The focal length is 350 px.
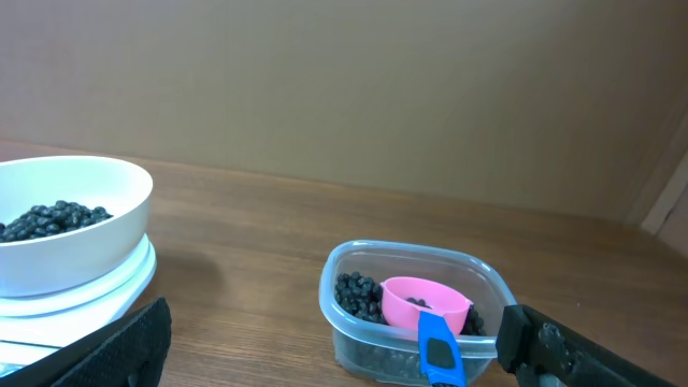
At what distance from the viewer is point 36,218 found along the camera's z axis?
0.322m

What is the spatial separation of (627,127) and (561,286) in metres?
0.327

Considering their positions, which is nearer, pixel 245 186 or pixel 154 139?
pixel 245 186

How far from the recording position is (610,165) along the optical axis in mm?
599

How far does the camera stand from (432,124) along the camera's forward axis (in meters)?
0.587

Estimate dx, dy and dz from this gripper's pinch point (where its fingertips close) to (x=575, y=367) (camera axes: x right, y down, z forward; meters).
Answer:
(0.047, 0.000, -0.026)

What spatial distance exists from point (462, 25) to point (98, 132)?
64.6 centimetres

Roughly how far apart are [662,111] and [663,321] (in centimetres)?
35.3

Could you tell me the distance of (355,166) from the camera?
2.053 feet

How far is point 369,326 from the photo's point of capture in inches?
9.55

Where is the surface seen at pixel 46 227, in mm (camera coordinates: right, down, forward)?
(-266, 31, 312)

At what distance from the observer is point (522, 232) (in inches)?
21.88

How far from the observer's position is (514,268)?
0.464m

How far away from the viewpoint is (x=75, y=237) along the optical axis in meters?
0.250

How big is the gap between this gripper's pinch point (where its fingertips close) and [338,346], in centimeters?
20.8

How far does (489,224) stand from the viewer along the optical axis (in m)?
0.568

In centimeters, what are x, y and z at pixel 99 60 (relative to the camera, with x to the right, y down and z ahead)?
(-39.9, -21.9, 57.1)

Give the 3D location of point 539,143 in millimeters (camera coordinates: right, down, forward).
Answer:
(339, -84, 591)

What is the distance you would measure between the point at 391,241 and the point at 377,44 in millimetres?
302

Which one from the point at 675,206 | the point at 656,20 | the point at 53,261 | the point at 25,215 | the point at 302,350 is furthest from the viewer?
the point at 675,206

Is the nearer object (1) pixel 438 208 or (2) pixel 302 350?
(2) pixel 302 350

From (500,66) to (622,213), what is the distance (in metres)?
0.371

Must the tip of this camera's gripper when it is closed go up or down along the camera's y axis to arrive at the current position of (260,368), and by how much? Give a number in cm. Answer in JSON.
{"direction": "down", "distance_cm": 11.0}

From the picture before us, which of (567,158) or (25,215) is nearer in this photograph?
(25,215)

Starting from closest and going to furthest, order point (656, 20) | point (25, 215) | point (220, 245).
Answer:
point (25, 215) → point (220, 245) → point (656, 20)

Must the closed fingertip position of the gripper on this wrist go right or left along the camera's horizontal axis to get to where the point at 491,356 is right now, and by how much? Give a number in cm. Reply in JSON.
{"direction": "right", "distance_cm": 10.6}

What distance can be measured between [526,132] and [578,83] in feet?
0.341
